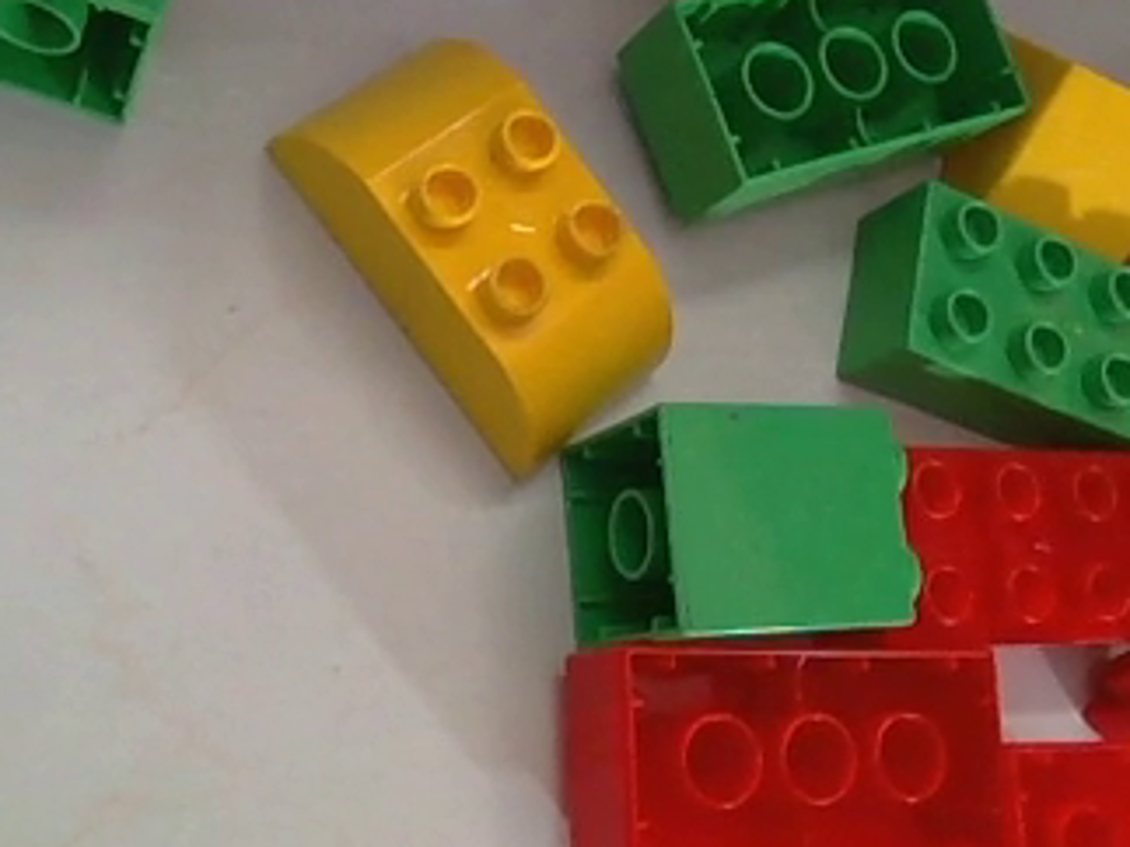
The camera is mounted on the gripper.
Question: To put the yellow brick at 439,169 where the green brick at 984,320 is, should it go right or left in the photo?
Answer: right

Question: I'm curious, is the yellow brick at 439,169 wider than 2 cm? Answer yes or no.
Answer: yes

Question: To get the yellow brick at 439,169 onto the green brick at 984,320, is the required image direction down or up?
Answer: down

